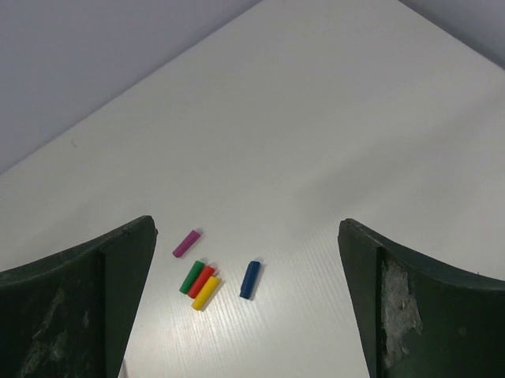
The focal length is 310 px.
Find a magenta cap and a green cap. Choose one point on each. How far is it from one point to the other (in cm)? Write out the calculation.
Magenta cap: pixel (187, 243), depth ~ 39.6 cm
Green cap: pixel (191, 276), depth ~ 36.9 cm
Offset across the image ~ 3.5 cm
Depth offset = 39.6 - 36.9 = 2.7 cm
Distance = sqrt(offset across the image**2 + depth offset**2) = sqrt(3.5**2 + 2.7**2) = 4.4 cm
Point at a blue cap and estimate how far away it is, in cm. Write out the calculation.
Location: (250, 279)
Edges: (244, 298), (256, 261)
Size in pixels = sqrt((256 - 244)**2 + (298 - 261)**2) = 39 px
Physical size ~ 4.2 cm
Distance = focal length * physical size / size in pixels = 310 * 4.2 / 39 = 33.4 cm
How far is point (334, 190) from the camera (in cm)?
35.8
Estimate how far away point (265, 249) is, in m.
0.357
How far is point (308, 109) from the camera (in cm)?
43.0
